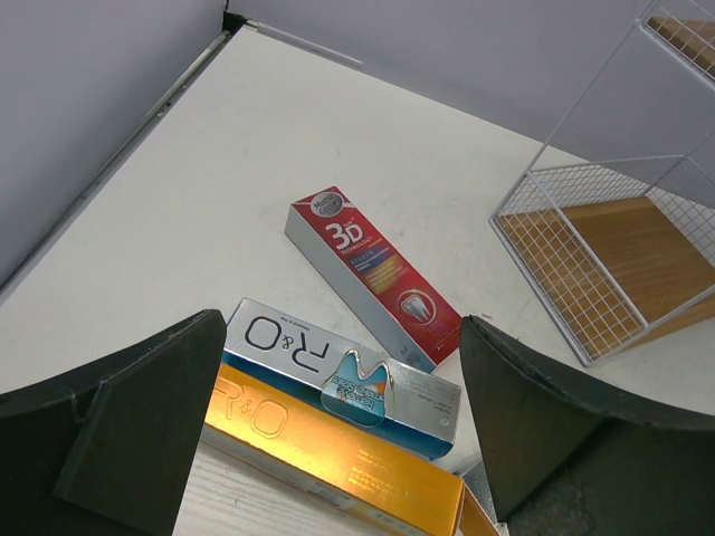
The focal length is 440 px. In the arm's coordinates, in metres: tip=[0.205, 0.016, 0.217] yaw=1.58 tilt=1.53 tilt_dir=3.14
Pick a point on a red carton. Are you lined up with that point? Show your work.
Red carton: at (408, 317)
Going straight down, the gripper lands at: (281, 446)
Gap right in the picture: about 0.093 m
Gap up in the picture: about 0.113 m
Picture right, in the arm's axes = (cos(yaw), sin(yaw)) = (cos(1.58), sin(1.58)) = (-0.009, 1.000)
Picture up, in the arm's axes = (-sin(yaw), cos(yaw)) = (-1.000, -0.009)
Move = gap right * picture right + gap up * picture up = 0.093 * (-0.009, 1.000) + 0.113 * (-1.000, -0.009) = (-0.114, 0.092) m
Target = tip + move = (0.205, 0.016) + (-0.114, 0.092) = (0.091, 0.108) m
Length of the move = sqrt((-0.114)^2 + 0.092^2) = 0.146 m
Lined up (within 0.02 m)? 0.146 >= 0.02, so no
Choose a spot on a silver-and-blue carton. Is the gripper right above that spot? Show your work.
Silver-and-blue carton: at (406, 407)
Going straight down, the gripper lands at: (281, 446)
Gap right in the picture: about 0.087 m
Gap up in the picture: about 0.037 m
Picture right, in the arm's axes = (cos(yaw), sin(yaw)) = (cos(1.58), sin(1.58)) = (-0.009, 1.000)
Picture up, in the arm's axes = (-sin(yaw), cos(yaw)) = (-1.000, -0.009)
Move = gap right * picture right + gap up * picture up = 0.087 * (-0.009, 1.000) + 0.037 * (-1.000, -0.009) = (-0.038, 0.087) m
Target = tip + move = (0.205, 0.016) + (-0.038, 0.087) = (0.167, 0.103) m
Length of the move = sqrt((-0.038)^2 + 0.087^2) = 0.095 m
Lined up (within 0.02 m)? 0.095 >= 0.02, so no
